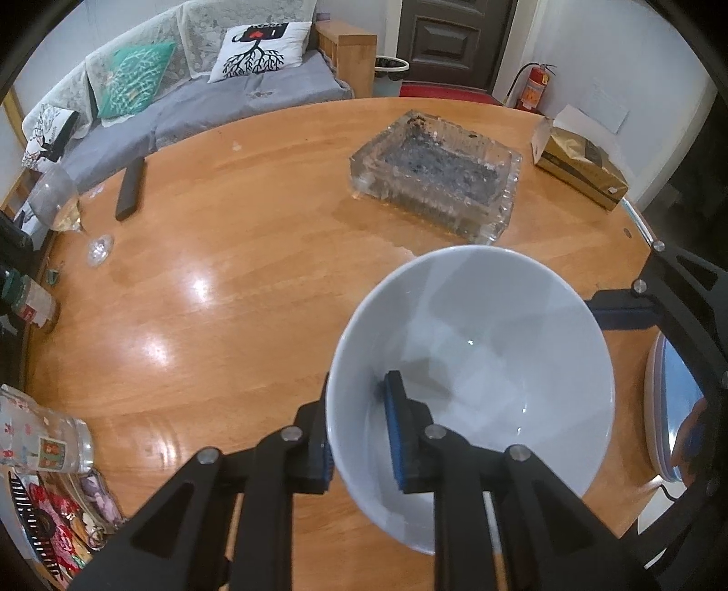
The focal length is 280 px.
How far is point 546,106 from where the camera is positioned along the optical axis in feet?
4.29

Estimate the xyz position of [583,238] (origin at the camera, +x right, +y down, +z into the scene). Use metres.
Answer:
(0.293, -0.091, 0.274)

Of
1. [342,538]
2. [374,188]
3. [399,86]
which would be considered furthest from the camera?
[399,86]

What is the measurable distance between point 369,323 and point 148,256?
27.5cm

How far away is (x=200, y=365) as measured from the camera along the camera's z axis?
0.625ft

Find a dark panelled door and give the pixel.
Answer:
[450, 41]

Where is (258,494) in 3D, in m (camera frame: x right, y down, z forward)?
(-0.025, 0.045, 0.053)

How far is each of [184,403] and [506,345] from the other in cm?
22.7

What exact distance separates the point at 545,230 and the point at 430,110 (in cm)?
29.0

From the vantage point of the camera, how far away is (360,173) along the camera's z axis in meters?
0.24

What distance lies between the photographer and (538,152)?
32.0 cm

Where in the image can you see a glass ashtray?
(436, 177)

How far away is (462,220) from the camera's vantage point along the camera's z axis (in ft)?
0.75

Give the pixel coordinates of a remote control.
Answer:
(129, 188)

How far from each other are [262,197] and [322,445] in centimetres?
26.8

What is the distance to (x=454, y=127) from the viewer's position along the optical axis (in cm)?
27.8

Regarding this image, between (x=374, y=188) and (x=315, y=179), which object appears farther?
(x=315, y=179)

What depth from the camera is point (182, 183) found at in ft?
0.93

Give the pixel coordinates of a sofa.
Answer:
(204, 105)

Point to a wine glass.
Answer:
[59,204]

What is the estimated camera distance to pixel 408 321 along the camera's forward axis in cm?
12.9

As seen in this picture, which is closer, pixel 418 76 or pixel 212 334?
pixel 212 334

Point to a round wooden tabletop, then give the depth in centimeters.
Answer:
(227, 296), 21.7 centimeters
